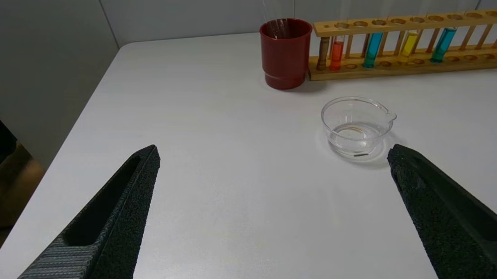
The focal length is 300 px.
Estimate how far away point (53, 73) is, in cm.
75.8
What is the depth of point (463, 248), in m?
0.078
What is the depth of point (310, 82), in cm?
49.7
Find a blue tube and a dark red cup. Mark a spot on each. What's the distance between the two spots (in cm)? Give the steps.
Blue tube: at (448, 33), depth ≈ 46.2 cm
Dark red cup: at (285, 52), depth ≈ 43.9 cm
Offset across the image ≈ 26.4 cm
Depth offset = 46.2 - 43.9 = 2.3 cm
Total distance = √(offset across the image² + depth offset²) = √(26.4² + 2.3²) = 26.5 cm
